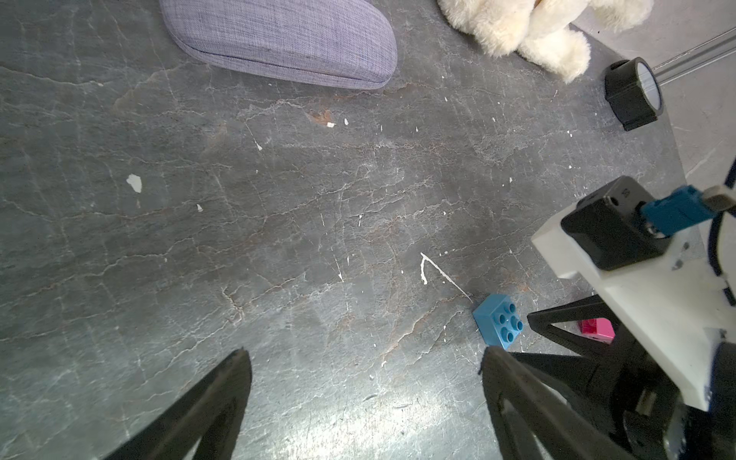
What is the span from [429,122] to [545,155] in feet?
0.62

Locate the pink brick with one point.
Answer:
(596,331)

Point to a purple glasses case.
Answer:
(279, 39)

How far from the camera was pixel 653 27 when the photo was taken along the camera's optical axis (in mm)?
509

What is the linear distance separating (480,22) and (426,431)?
14.00 inches

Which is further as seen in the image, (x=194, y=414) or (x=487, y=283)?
(x=487, y=283)

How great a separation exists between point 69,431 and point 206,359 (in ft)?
0.18

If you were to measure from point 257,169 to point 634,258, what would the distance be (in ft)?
0.69

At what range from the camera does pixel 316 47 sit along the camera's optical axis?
0.559ft

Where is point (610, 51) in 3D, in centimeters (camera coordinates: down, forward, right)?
(-30.9, 50.4, 47.9)

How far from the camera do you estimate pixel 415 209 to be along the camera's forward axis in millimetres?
227

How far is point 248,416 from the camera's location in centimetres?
14.9

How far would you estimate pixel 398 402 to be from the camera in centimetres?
19.0

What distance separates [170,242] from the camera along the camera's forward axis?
0.15 m

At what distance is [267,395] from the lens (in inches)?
6.08

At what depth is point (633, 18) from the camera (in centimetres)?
26.0

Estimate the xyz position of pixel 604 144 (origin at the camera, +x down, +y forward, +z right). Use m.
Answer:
(-0.115, 0.419, 0.388)

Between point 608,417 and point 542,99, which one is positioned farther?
point 542,99

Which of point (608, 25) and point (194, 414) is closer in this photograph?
point (194, 414)
